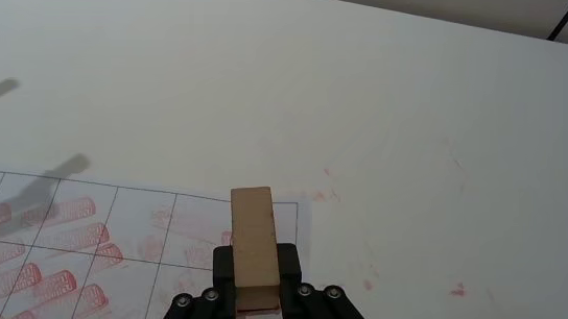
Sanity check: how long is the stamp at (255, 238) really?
roughly 5.0 centimeters
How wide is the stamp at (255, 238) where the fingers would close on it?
roughly 1.8 centimeters
